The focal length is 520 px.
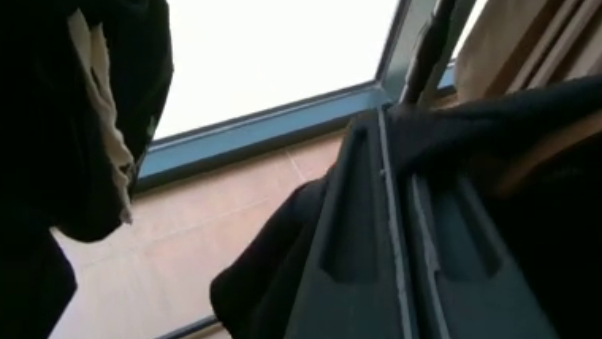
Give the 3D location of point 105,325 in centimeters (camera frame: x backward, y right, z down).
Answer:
(-117.5, -41.8, 33.6)

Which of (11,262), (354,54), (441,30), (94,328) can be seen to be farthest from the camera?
(354,54)

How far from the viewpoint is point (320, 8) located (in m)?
1.370

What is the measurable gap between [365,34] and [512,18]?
0.419 m

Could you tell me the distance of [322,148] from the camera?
1.530 meters

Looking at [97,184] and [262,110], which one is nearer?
[97,184]

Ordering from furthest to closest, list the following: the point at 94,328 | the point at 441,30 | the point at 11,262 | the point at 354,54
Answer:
1. the point at 354,54
2. the point at 94,328
3. the point at 441,30
4. the point at 11,262

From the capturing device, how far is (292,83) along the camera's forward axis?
1558 mm

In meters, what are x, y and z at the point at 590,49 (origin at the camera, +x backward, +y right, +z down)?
(-1.228, 0.732, -0.303)

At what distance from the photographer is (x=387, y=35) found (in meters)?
1.489

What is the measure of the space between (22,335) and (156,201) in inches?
37.75

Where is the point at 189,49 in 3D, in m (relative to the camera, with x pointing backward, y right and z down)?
(-1.335, -0.280, -0.305)

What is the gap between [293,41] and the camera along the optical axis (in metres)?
1.429

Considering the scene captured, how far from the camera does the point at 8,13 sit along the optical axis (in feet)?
0.831

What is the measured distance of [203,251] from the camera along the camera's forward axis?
4.269 feet

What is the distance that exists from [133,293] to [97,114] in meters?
0.966

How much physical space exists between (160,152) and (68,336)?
0.485 metres

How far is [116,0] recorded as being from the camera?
29.9cm

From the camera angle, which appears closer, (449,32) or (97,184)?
(97,184)

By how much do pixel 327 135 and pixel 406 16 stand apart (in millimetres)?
420

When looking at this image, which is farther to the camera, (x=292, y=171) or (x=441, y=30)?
(x=292, y=171)

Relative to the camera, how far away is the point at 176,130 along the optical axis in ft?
4.796

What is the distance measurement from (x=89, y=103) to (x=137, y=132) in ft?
0.843
